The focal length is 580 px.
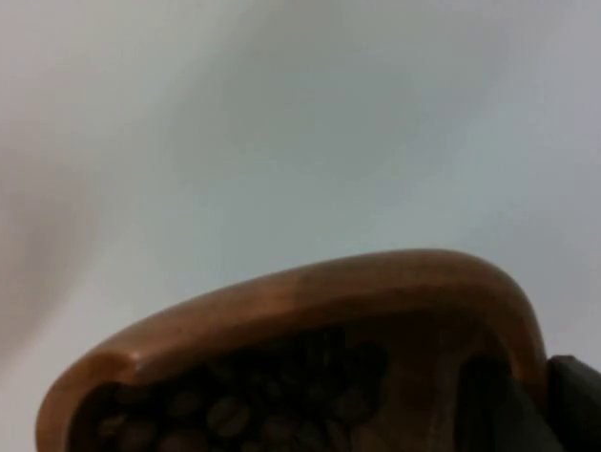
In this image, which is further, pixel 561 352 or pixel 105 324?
pixel 561 352

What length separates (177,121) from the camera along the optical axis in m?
0.316

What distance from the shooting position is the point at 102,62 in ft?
1.014

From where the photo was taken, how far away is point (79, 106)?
307 millimetres

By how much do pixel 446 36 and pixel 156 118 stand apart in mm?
173

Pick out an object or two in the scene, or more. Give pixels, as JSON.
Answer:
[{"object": "cup", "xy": [308, 331]}]

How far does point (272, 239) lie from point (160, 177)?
0.069m

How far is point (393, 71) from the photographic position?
0.339 m

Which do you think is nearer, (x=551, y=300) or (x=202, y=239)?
(x=202, y=239)

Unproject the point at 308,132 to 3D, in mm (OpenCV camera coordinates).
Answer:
(5, -53, 330)

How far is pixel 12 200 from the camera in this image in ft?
0.989

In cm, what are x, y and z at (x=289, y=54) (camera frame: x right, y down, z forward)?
(-0.6, -9.5, 32.7)

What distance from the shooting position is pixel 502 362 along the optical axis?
109 mm

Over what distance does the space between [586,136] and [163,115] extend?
0.253 meters

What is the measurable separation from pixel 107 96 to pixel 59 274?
9.6cm

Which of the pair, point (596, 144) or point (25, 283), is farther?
point (596, 144)

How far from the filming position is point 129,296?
0.313 metres

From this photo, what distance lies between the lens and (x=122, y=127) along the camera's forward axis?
311 mm
